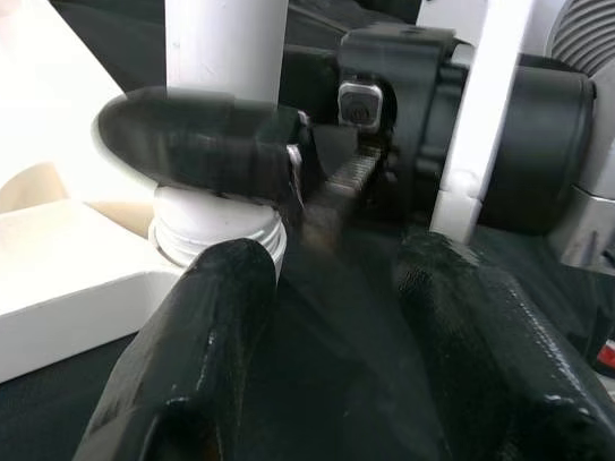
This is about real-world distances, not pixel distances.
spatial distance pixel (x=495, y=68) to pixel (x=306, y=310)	13 centimetres
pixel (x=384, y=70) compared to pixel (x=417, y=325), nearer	pixel (x=417, y=325)
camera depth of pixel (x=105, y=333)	17 centimetres
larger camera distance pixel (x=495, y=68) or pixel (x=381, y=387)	pixel (x=381, y=387)
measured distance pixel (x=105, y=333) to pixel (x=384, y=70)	13 centimetres
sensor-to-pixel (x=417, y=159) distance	11 centimetres
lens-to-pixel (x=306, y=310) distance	20 centimetres
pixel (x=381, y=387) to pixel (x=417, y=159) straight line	10 centimetres
